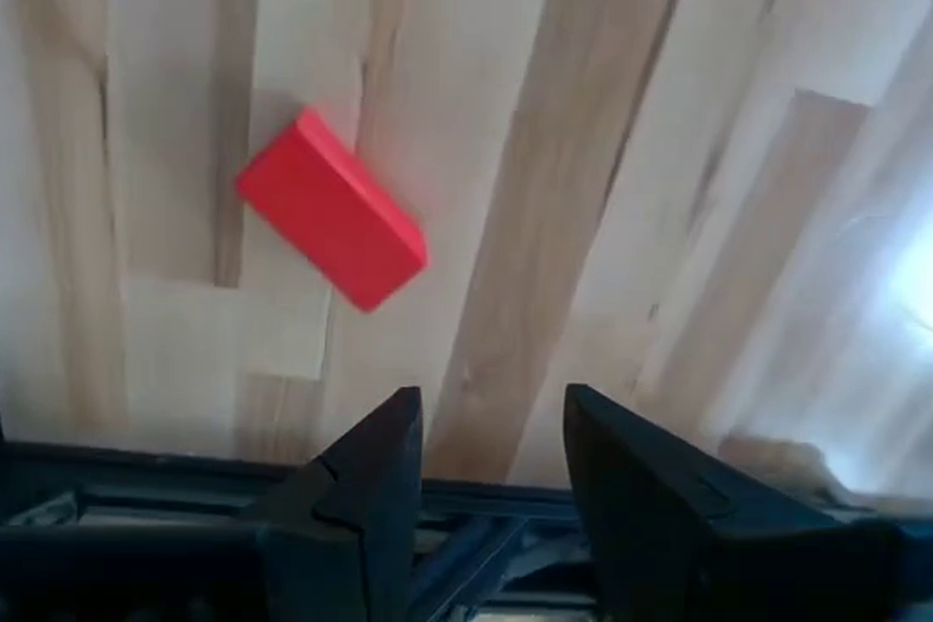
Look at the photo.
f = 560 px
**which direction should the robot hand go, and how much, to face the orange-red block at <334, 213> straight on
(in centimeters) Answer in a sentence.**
To line the gripper up with the orange-red block at <334, 213>, it should move 5 centimetres left and 2 centimetres up.

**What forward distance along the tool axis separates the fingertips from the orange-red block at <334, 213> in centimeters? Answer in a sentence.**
Along the gripper's pointing direction, the orange-red block at <334, 213> lies ahead of the fingertips by 8 centimetres.

